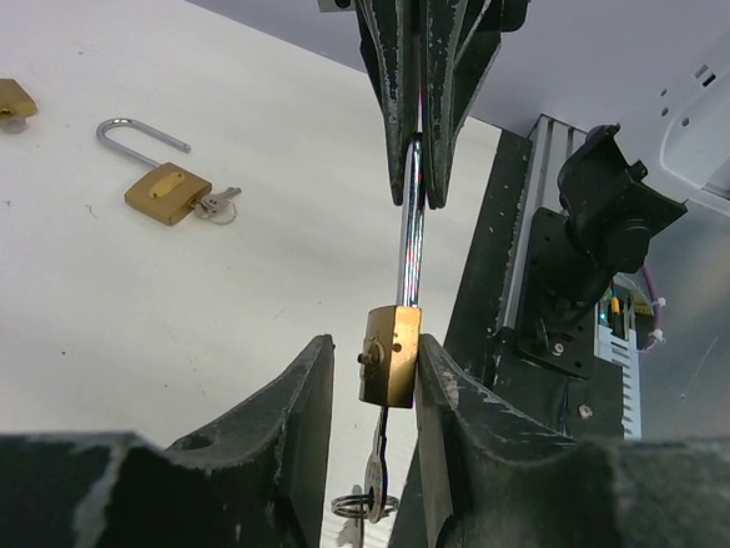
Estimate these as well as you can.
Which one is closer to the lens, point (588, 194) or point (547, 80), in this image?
point (588, 194)
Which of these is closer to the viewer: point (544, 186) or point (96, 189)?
point (96, 189)
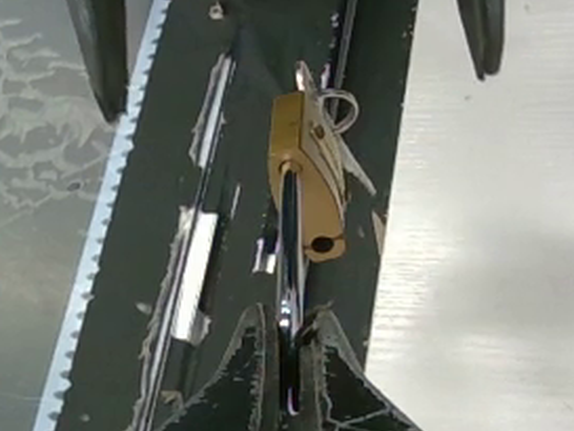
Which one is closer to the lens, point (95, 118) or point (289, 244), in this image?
point (289, 244)
